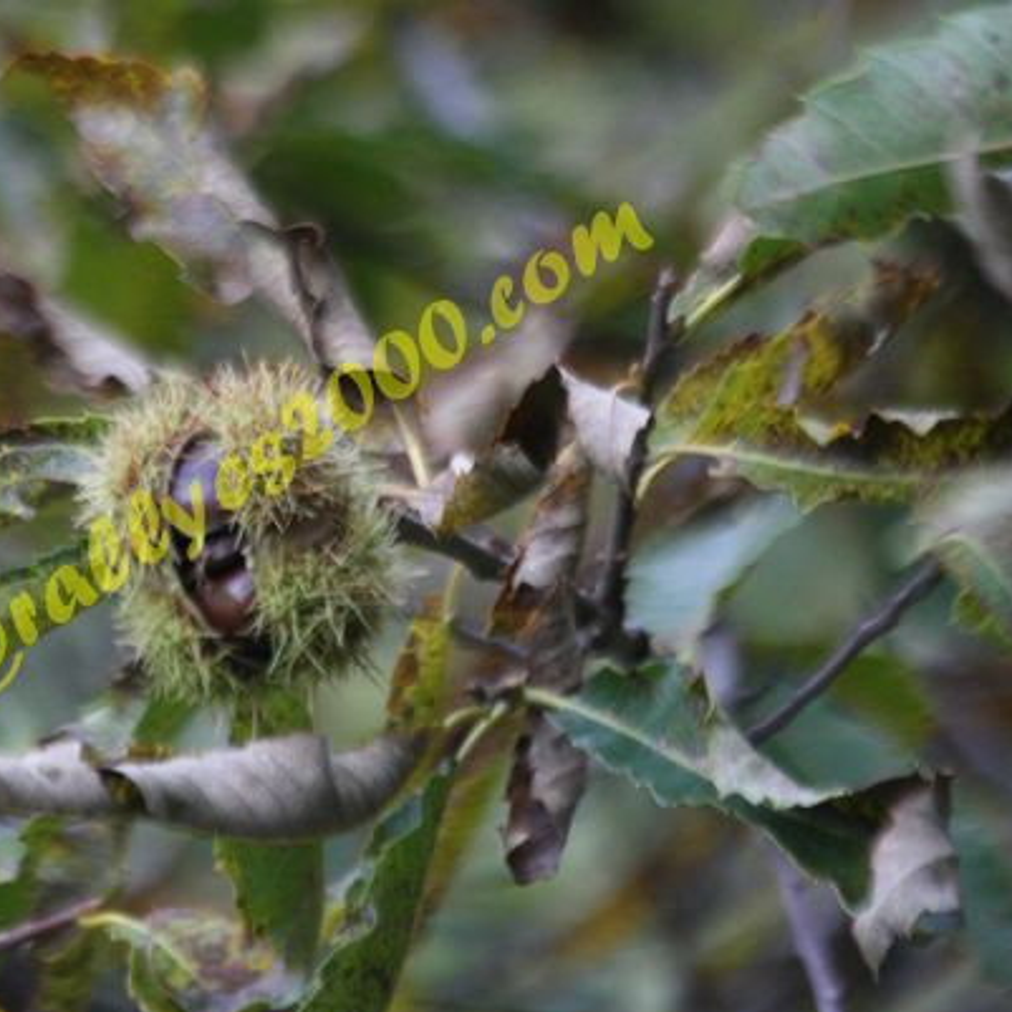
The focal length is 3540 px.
Measured across, the spiny green husk at 276,538 comes to 0.062m.
